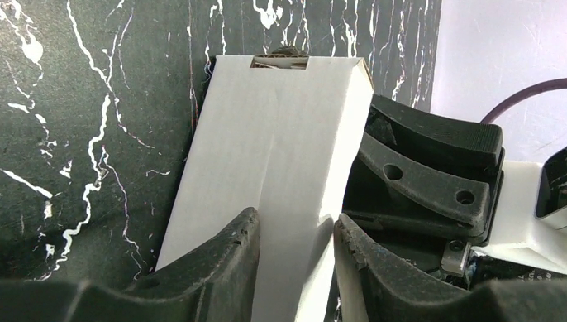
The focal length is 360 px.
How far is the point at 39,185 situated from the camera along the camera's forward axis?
12.7cm

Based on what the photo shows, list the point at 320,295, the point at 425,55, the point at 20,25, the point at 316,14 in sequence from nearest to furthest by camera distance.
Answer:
1. the point at 20,25
2. the point at 320,295
3. the point at 316,14
4. the point at 425,55

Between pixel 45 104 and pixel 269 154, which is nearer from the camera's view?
pixel 45 104

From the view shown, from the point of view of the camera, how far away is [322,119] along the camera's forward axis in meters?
0.148

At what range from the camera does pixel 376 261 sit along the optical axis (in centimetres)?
8.6

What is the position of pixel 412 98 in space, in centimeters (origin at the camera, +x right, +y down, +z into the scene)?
(20.0, -9.6, 54.7)

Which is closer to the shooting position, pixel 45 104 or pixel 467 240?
pixel 45 104

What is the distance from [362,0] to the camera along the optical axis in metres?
0.337

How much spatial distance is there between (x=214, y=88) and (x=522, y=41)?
634 millimetres

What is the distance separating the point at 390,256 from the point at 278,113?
88 mm

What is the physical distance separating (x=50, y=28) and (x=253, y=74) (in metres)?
0.080

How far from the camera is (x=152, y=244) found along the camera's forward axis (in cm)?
17.0

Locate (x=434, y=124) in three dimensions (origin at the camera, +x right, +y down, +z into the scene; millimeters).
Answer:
(78, -19, 180)

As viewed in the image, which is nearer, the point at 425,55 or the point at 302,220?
the point at 302,220

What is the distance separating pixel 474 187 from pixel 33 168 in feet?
0.572

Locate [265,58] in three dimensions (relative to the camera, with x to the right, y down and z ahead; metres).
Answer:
(-0.008, -0.049, 0.172)

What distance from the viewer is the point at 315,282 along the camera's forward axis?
0.141 metres

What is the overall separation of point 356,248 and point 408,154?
106 millimetres

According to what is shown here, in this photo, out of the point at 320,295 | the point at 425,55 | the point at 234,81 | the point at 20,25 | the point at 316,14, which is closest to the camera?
the point at 20,25

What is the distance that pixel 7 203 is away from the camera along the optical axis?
0.393 feet

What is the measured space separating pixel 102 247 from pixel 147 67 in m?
0.078

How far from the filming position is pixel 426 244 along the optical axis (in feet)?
0.557

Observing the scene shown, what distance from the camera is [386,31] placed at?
1.332 ft
